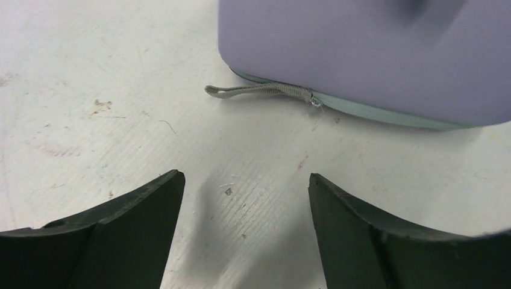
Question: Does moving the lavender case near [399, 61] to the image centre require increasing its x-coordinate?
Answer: no

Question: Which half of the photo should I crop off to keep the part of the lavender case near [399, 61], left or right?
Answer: left

